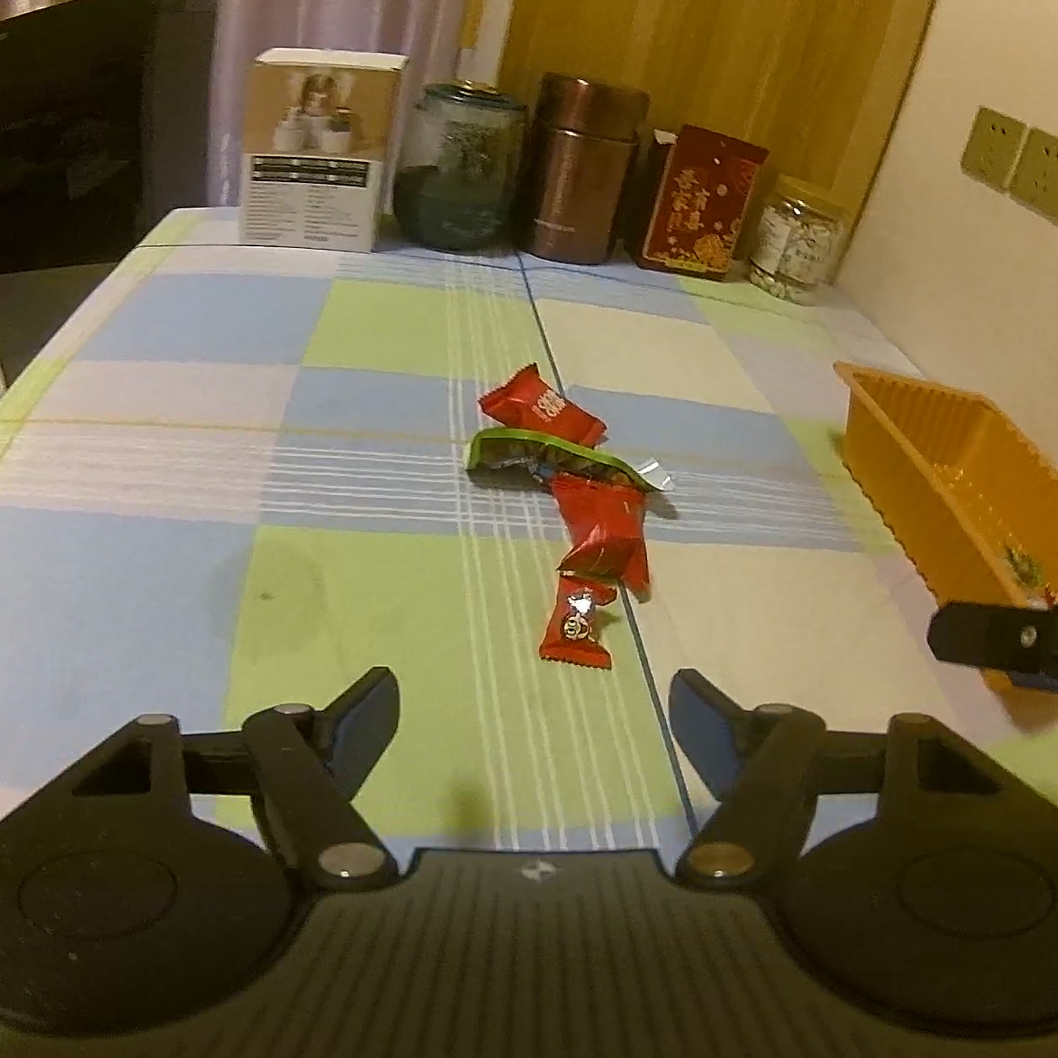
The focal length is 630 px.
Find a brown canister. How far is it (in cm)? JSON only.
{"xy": [584, 135], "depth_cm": 52.0}
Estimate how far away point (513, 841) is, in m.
0.20
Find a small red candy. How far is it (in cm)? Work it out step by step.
Location: (569, 638)
Edges: (574, 663), (587, 580)
Size in pixels = sqrt((587 - 574)**2 + (663 - 580)**2) = 84 px
Real size ~ 3.7 cm
Distance from the camera = focal length * real size / size in pixels = 630 * 3.7 / 84 = 27.8 cm
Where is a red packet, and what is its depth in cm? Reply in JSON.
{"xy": [527, 405], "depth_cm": 35.9}
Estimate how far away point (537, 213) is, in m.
0.58
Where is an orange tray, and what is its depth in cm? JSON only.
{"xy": [963, 482], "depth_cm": 45.9}
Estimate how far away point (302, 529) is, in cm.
28.7
